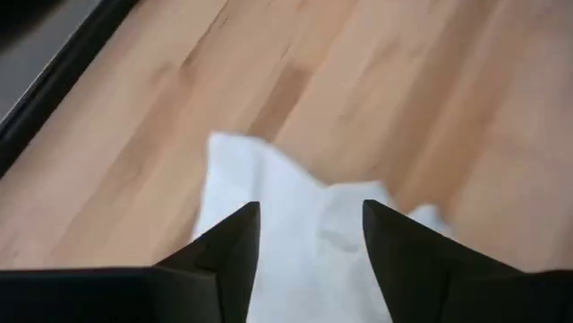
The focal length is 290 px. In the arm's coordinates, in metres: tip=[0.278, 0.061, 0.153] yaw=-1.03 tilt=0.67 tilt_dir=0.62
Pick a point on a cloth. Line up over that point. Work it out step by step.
Cloth: pixel (304, 242)
Where the gripper would land: (311, 240)
Offset right in the picture ≈ -0.005 m
Offset up in the picture ≈ -0.001 m
Picture right, in the arm's axes = (cos(yaw), sin(yaw)) = (cos(-1.03), sin(-1.03)) = (0.515, -0.857)
Picture up, in the arm's axes = (-sin(yaw), cos(yaw)) = (0.857, 0.515)
Move = offset right × picture right + offset up × picture up = -0.005 × (0.515, -0.857) + (-0.001) × (0.857, 0.515) = (-0.003, 0.004) m
Target = tip + move = (0.278, 0.061) + (-0.003, 0.004) = (0.275, 0.065) m
Distance to move = √((-0.003)² + 0.004²) = 0.005 m
Lined up to begin with (within 0.02 m)? 0.005 < 0.02, so yes
